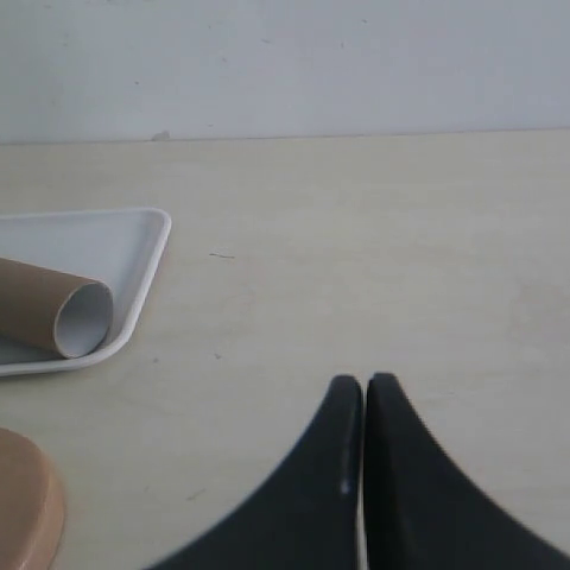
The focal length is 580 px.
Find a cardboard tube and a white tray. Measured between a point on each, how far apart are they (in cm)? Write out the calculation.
Cardboard tube: at (55, 311), depth ≈ 35.6 cm
White tray: at (111, 246), depth ≈ 48.7 cm
Difference across the image ≈ 4.9 cm
Depth difference = 48.7 - 35.6 = 13.1 cm
Total distance = √(difference across the image² + depth difference²) = √(4.9² + 13.1²) = 14.0 cm
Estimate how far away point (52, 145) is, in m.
0.673
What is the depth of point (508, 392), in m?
0.349
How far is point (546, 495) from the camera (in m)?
0.294
